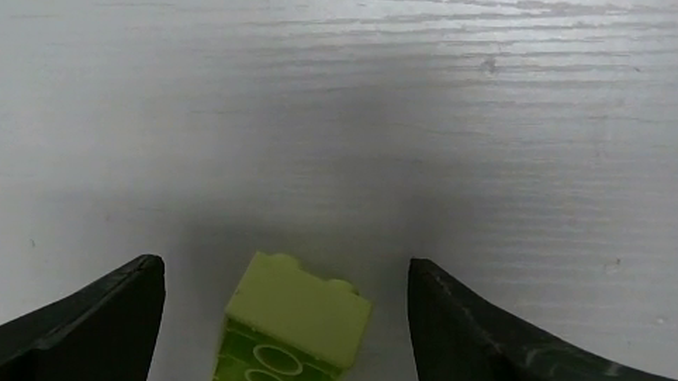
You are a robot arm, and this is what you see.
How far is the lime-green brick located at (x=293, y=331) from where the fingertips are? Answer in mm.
26 millimeters

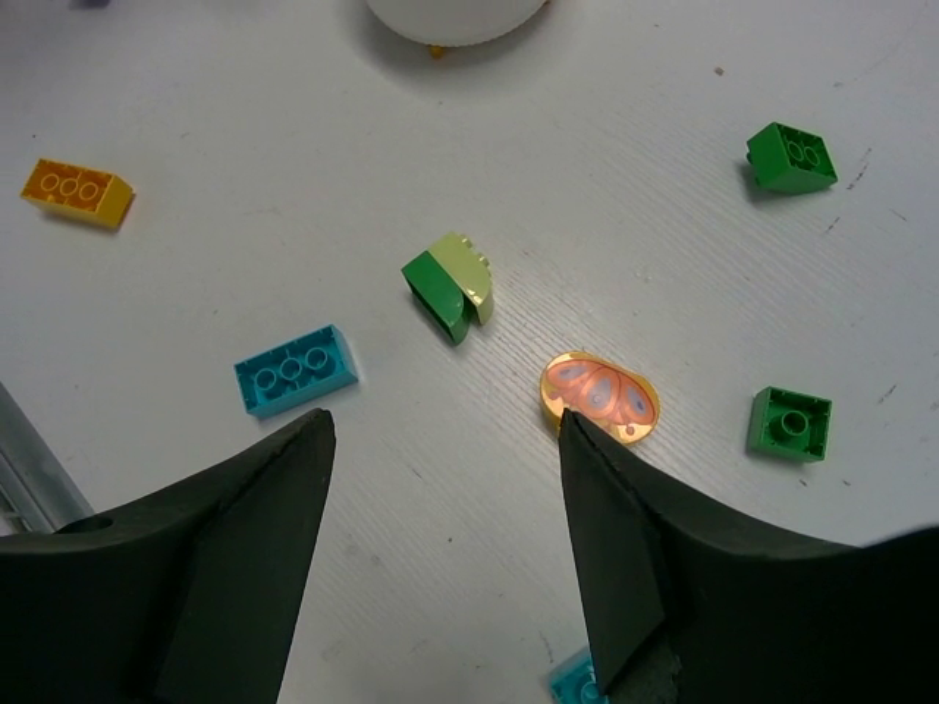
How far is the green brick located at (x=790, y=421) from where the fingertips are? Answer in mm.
232 millimeters

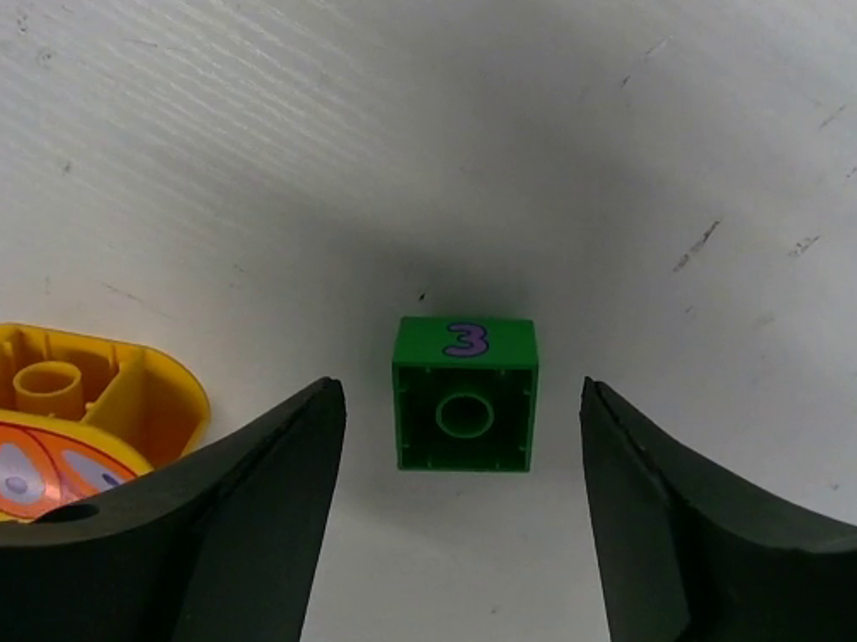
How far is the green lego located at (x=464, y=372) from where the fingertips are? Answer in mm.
5 millimeters

